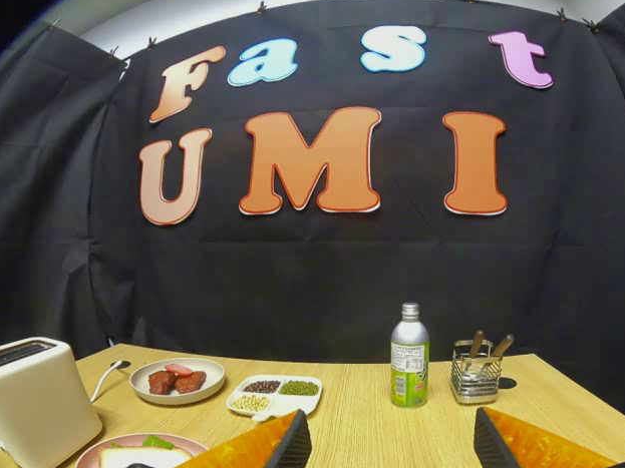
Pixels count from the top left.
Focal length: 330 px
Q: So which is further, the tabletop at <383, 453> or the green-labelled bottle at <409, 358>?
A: The green-labelled bottle
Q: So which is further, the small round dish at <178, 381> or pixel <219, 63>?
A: Pixel <219, 63>
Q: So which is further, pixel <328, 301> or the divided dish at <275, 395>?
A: Pixel <328, 301>
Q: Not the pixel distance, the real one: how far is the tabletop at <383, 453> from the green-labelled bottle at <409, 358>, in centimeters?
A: Approx. 17.8 cm
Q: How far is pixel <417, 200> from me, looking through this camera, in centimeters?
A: Approx. 76.0 cm
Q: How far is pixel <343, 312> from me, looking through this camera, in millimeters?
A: Approx. 804 mm
